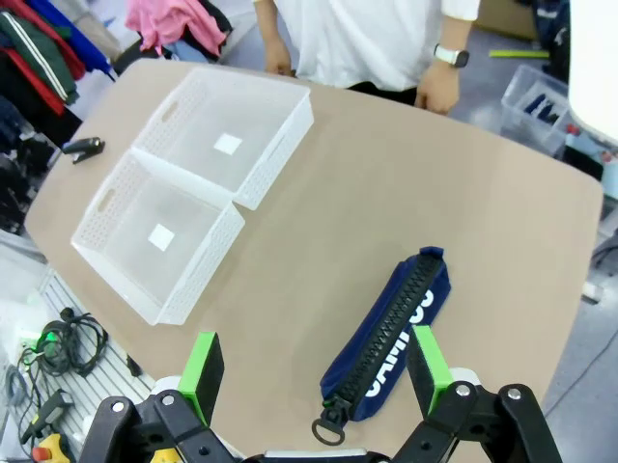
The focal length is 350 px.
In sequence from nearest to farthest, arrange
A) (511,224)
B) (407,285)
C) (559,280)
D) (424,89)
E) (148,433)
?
(148,433), (407,285), (559,280), (511,224), (424,89)

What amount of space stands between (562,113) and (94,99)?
10.026ft

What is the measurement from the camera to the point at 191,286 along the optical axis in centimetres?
48.3

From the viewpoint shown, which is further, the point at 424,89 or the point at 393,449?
the point at 424,89

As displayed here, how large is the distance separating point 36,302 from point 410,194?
103.6 cm

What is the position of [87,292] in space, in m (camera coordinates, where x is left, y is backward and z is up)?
(0.440, -0.596, -0.107)

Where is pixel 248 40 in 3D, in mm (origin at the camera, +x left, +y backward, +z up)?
(442, -2252, 1436)

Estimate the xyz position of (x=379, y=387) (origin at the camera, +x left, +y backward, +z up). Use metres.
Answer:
(-0.083, -0.389, -0.177)

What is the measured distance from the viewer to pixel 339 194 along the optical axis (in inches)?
20.59

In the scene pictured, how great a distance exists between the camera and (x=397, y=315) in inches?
13.68

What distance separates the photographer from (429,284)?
36.1 cm

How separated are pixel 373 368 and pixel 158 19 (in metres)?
2.197

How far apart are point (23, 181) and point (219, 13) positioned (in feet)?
6.781

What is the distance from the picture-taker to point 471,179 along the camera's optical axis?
18.72 inches

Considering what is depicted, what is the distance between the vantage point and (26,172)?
7.898ft

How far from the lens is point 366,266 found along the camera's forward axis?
1.549ft

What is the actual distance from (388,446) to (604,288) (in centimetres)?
132.0

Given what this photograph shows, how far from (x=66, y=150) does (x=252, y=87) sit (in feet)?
1.752

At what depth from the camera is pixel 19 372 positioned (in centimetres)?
72.6

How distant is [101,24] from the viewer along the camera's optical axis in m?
2.338

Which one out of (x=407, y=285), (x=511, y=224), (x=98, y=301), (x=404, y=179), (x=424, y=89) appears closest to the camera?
(x=407, y=285)

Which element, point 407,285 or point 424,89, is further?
point 424,89

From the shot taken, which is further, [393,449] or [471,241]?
[471,241]
